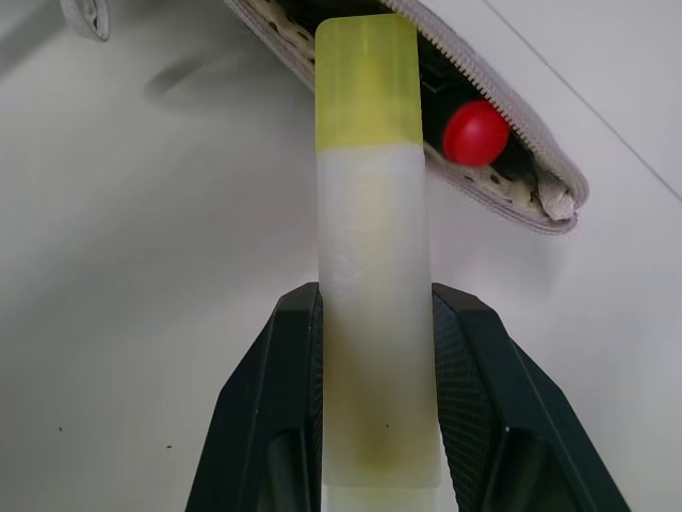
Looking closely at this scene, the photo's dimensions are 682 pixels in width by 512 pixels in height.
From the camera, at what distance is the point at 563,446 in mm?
58

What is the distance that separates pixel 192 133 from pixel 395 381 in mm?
147

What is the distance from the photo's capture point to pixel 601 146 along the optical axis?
0.25 meters

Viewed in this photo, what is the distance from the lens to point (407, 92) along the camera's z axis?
0.09 meters

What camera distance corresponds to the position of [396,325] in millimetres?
85

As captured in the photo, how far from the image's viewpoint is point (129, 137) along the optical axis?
7.03 inches

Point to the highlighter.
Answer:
(368, 213)

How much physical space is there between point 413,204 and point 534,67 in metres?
0.23

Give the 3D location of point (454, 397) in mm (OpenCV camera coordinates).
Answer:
(21, 25, 73)

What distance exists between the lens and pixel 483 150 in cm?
12.6

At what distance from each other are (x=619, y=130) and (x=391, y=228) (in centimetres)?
25.0

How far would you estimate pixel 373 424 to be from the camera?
0.08 metres

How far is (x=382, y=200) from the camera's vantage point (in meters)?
0.09

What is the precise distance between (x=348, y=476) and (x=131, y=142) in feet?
0.52

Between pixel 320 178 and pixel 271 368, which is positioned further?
pixel 320 178

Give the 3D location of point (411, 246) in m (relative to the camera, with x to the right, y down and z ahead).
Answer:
(0.016, -0.002, 0.089)

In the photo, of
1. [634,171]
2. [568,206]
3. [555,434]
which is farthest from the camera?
[634,171]

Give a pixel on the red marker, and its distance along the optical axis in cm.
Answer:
(473, 130), 12.1 cm
